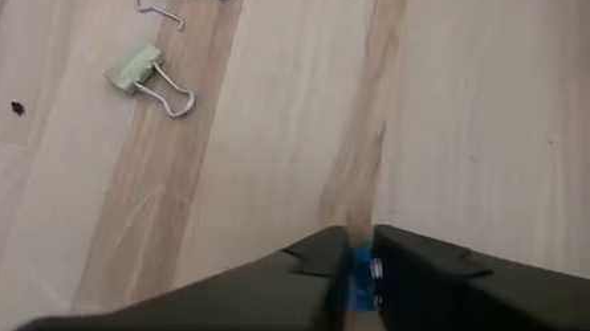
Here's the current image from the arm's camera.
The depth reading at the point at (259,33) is 11.0 centimeters.
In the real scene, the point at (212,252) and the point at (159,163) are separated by 2.5 centimeters, point to point.
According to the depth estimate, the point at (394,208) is 10.1 centimeters from the camera.
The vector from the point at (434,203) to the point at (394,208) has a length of 1.0 centimeters.
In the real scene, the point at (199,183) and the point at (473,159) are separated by 6.7 centimeters, point to point.
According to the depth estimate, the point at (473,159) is 10.2 centimeters from the camera.
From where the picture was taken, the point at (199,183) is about 10.5 centimeters away.
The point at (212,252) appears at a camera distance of 10.2 centimeters.
